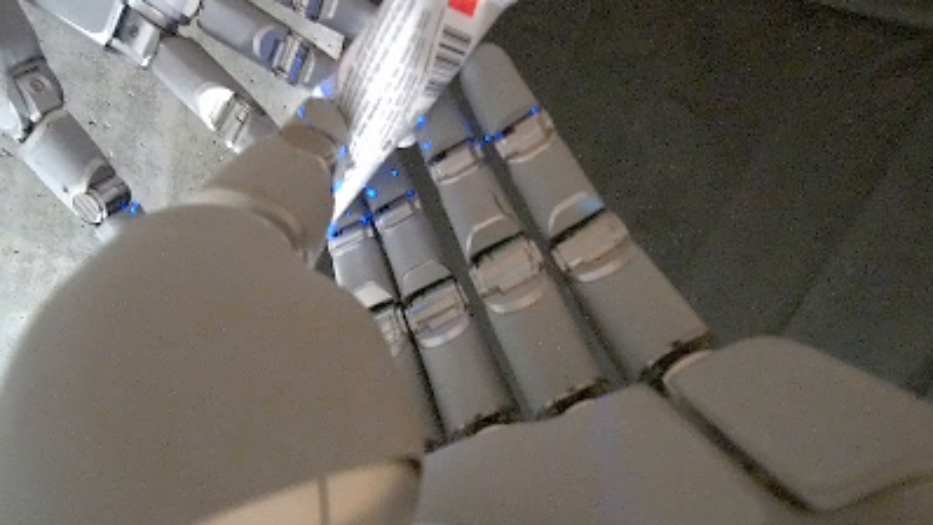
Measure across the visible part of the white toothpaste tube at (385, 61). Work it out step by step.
Physical size ≈ 2.3 cm
Edges: (357, 38), (434, 100)
Apparent size = √((434 − 357)² + (100 − 38)²) = 99 px
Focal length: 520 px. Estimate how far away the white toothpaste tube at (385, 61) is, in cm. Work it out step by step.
Distance = focal length × physical size ÷ apparent size = 520 × 2.3 ÷ 99 = 12.1 cm
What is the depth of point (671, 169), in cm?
48.2
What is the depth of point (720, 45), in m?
0.45
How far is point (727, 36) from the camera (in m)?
0.44
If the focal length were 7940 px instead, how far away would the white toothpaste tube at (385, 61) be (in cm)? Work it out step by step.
Distance = focal length × physical size ÷ apparent size = 7940 × 2.3 ÷ 99 = 184.5 cm
